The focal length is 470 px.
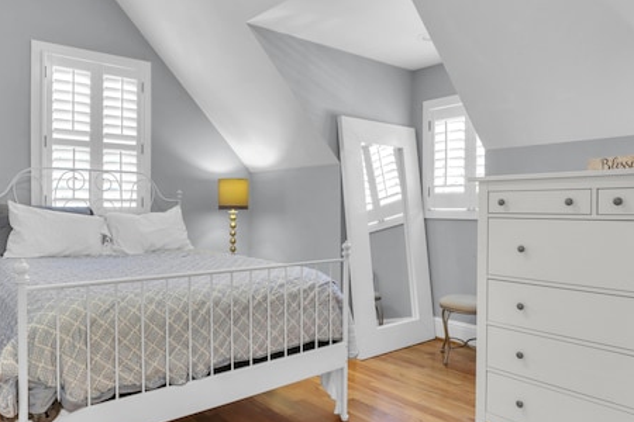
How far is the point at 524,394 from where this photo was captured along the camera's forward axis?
211 cm

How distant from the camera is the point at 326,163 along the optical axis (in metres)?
3.68

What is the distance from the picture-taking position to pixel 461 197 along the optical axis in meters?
3.82

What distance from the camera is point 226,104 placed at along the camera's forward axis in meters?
3.90

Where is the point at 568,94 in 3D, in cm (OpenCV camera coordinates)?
(129, -60, 258)

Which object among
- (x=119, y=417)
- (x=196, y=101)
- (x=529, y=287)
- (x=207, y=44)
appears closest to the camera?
(x=119, y=417)

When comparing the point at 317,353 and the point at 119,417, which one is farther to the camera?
the point at 317,353

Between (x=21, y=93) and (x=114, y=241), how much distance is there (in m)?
1.26

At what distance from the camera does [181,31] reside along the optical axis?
11.5ft

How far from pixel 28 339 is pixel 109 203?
7.53 feet

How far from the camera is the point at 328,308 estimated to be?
2.38m

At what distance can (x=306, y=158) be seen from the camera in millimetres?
3788

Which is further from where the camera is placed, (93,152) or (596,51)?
(93,152)

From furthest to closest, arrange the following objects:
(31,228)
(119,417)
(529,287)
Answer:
(31,228)
(529,287)
(119,417)

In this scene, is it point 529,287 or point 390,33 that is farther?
point 390,33

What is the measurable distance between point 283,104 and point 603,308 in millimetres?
2373

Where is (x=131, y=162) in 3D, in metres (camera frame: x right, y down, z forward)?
(-1.51, -0.39, 3.73)

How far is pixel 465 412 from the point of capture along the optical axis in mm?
2559

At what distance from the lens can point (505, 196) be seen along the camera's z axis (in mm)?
2186

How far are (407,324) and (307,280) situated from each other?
1.70 meters

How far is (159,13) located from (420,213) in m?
2.59

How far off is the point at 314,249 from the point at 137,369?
2199 millimetres

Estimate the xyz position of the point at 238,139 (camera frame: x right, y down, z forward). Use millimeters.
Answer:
(-708, -636, 4199)
